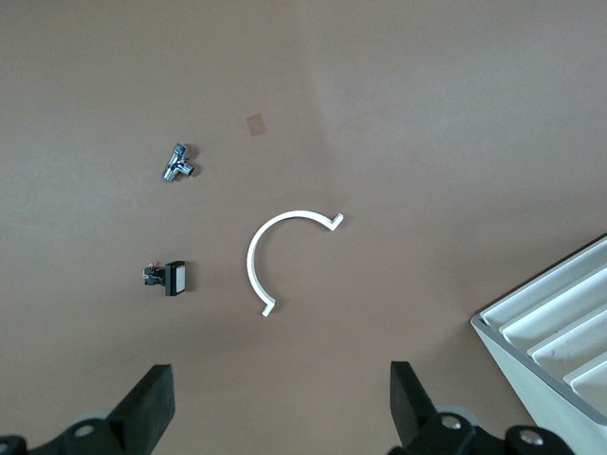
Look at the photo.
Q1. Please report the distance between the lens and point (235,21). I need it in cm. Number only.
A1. 54.5

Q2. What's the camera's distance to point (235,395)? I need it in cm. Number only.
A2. 61.1

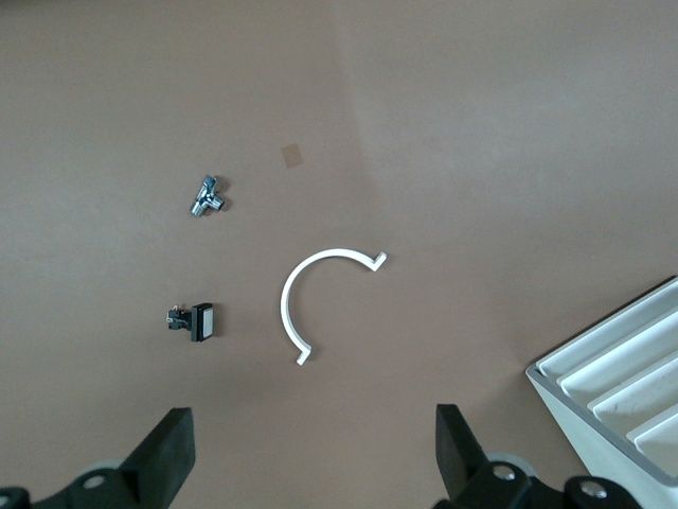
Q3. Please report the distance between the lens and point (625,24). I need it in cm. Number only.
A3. 56.3

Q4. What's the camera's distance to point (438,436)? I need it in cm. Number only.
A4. 14.4

